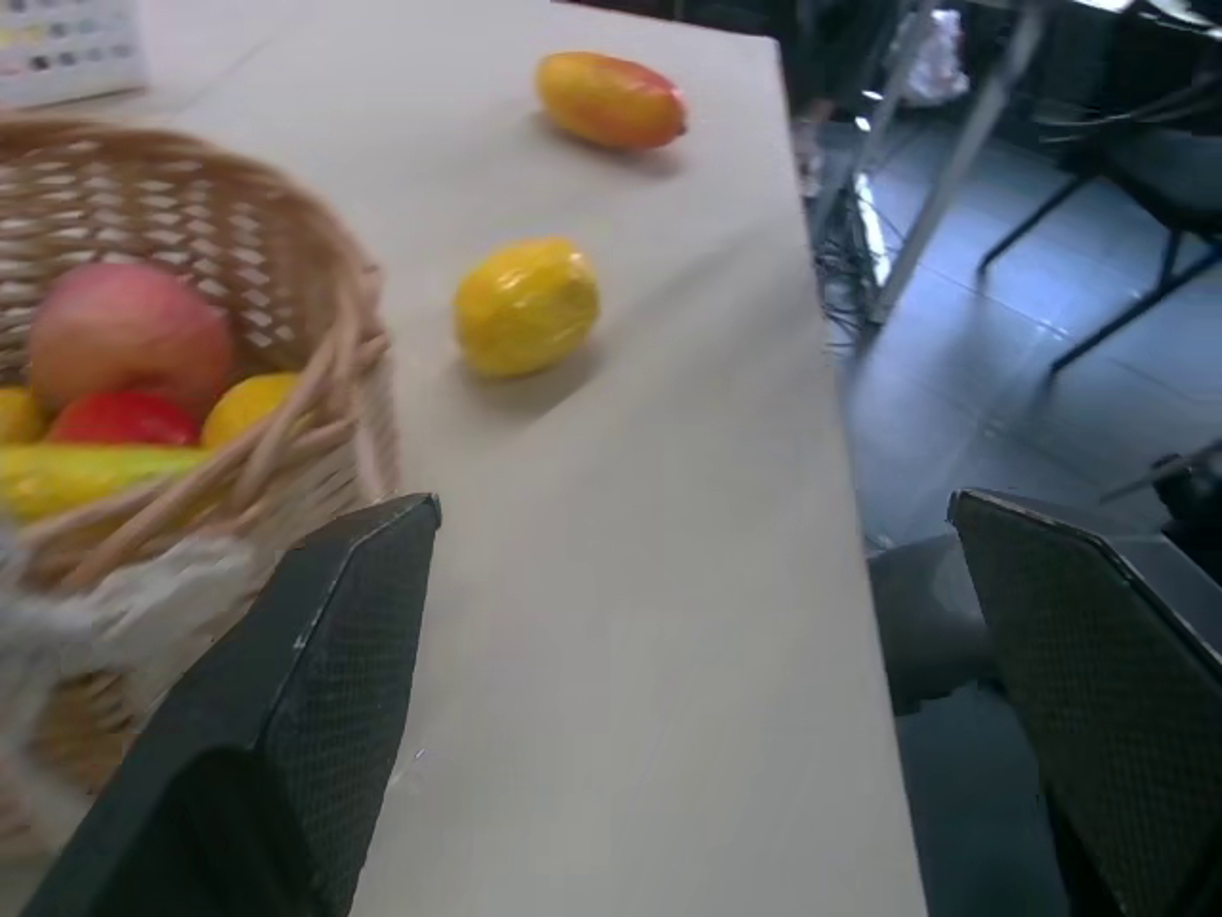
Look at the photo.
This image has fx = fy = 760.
> Measuring in pixels up from the bottom edge of the photo, is the glossy yellow lemon at a lesser height than the mango? Answer in JSON.
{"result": "yes"}
> Does the mango fail to be nearer the camera than the glossy yellow lemon? Answer in JSON.
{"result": "yes"}
